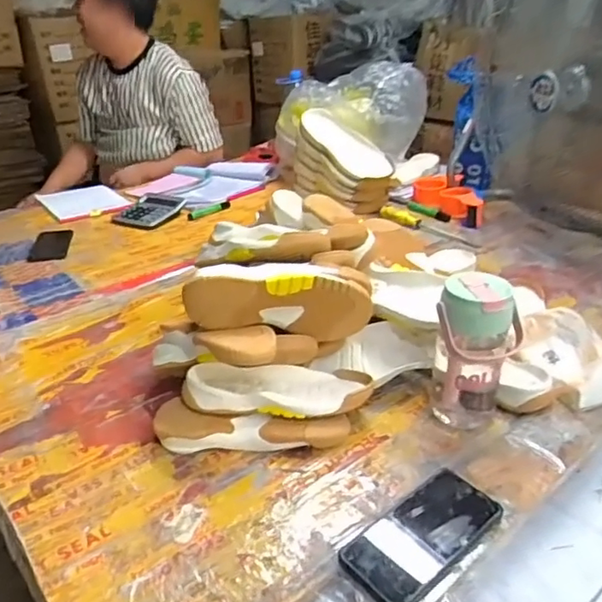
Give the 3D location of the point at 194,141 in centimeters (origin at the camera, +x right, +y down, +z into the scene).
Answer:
(-32.9, -49.3, 182.4)

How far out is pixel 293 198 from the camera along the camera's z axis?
1.023 metres

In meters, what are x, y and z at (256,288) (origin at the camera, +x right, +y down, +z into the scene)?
(-0.052, -0.015, 0.698)

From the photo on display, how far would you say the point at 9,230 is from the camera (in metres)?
1.399

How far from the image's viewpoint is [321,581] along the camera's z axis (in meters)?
0.548

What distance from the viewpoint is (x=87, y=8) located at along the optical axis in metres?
1.712

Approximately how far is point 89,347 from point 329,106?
34.24 inches

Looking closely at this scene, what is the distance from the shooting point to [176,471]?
2.228 ft

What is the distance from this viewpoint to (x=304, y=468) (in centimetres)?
68.2

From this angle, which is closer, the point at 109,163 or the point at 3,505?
the point at 3,505

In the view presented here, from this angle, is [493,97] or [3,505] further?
[493,97]

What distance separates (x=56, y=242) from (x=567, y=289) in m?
1.092

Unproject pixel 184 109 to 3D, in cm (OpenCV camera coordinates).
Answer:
(-35.5, -58.1, 179.5)

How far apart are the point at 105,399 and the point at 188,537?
0.276 metres

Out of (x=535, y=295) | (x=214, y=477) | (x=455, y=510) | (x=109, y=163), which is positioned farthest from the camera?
(x=109, y=163)

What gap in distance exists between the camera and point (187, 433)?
71.5cm

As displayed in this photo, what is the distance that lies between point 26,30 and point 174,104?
1.077 meters

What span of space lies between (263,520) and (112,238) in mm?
917

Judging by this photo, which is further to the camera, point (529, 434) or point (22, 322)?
point (22, 322)

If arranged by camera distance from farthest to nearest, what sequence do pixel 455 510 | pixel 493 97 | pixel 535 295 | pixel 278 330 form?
pixel 493 97 > pixel 535 295 > pixel 278 330 > pixel 455 510

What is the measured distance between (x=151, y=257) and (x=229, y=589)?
82.3 centimetres

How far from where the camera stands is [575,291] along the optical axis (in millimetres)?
1112

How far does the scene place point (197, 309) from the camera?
71.3 cm
